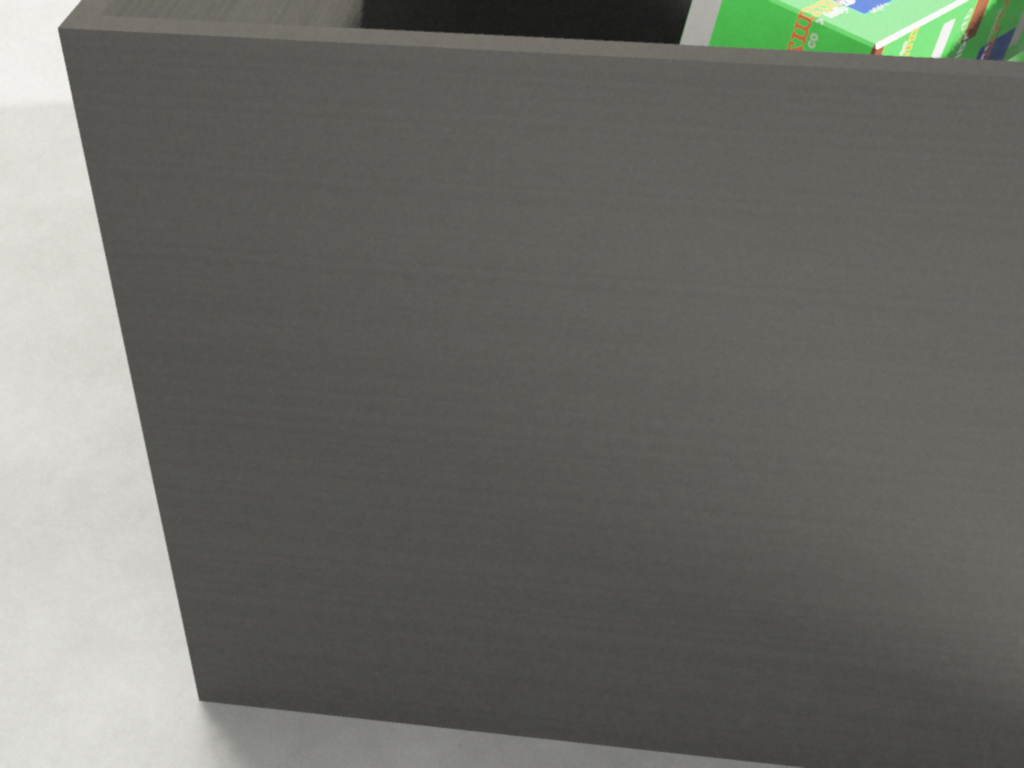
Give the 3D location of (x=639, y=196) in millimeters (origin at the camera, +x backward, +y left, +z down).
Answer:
(-358, -28, -41)

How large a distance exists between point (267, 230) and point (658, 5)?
0.416 meters

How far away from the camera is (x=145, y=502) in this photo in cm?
56.1

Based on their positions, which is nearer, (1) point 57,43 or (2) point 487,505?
(2) point 487,505

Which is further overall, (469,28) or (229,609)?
(469,28)

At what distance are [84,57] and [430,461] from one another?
13.1 centimetres

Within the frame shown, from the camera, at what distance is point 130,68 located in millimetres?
358

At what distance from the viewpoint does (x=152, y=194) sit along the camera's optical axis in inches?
14.88

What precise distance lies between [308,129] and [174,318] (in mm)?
68

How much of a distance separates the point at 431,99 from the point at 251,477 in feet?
0.417

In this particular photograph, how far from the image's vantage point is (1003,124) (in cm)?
33.3

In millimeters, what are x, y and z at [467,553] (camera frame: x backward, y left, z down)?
(-434, 12, 45)

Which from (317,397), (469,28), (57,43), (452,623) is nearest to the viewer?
(317,397)

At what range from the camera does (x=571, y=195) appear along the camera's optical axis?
0.360 metres

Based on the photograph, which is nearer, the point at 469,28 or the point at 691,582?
the point at 691,582

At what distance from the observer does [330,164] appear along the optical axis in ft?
1.198

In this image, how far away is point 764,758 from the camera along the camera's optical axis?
46.5cm

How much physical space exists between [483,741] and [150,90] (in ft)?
0.712

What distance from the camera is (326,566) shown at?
0.445 m

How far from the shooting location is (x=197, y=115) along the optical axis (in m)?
0.363

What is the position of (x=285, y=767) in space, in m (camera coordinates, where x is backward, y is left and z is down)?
(-0.469, 0.066, 0.111)

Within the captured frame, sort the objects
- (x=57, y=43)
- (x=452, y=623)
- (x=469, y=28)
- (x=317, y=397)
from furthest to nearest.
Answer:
1. (x=57, y=43)
2. (x=469, y=28)
3. (x=452, y=623)
4. (x=317, y=397)

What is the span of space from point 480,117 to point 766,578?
14.8 centimetres
